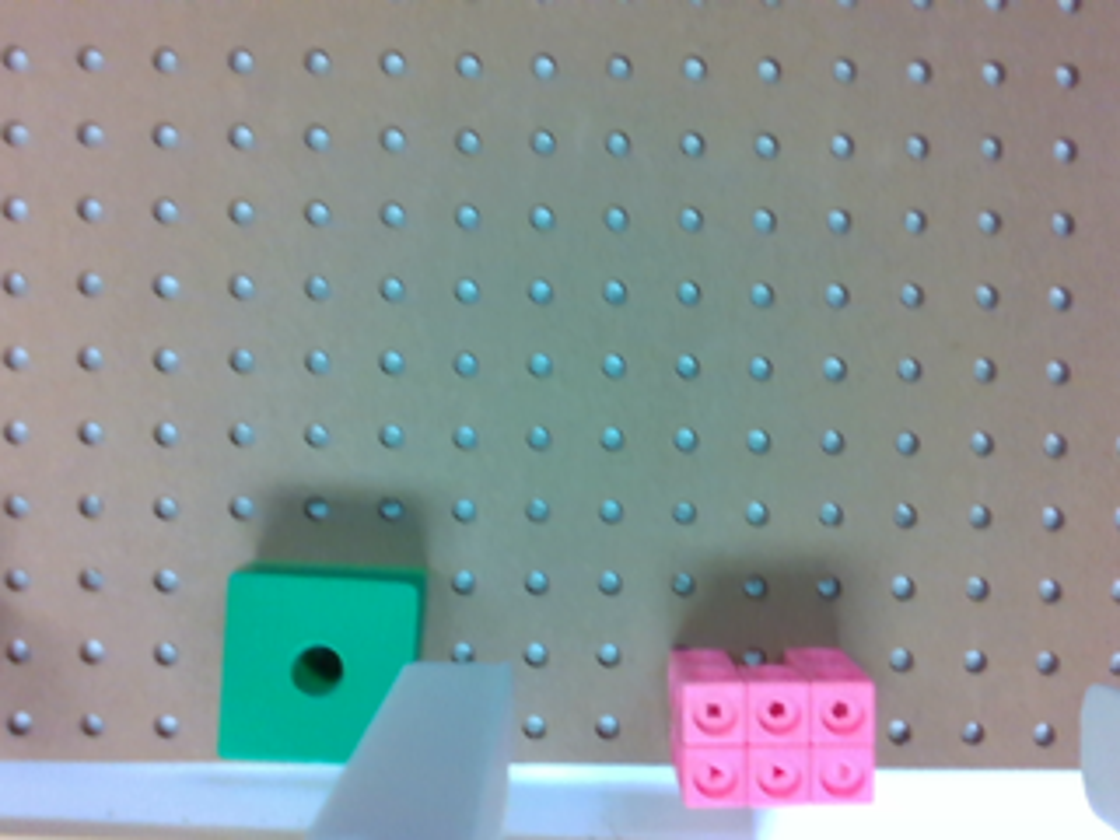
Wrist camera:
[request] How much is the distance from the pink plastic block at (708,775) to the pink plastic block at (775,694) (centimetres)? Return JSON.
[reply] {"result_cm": 3.3}
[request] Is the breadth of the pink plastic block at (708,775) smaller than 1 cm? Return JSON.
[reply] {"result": false}
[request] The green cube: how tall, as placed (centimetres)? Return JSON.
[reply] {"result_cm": 3.0}
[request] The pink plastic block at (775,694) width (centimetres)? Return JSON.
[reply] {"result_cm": 1.8}
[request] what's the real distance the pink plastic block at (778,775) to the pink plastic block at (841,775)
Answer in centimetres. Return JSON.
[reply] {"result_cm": 2.0}
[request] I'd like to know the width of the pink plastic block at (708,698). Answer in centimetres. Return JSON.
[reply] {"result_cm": 2.2}
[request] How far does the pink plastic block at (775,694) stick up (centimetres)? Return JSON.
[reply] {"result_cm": 4.0}
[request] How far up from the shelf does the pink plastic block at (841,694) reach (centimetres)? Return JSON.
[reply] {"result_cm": 4.0}
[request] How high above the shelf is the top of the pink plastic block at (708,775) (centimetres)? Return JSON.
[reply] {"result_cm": 4.0}
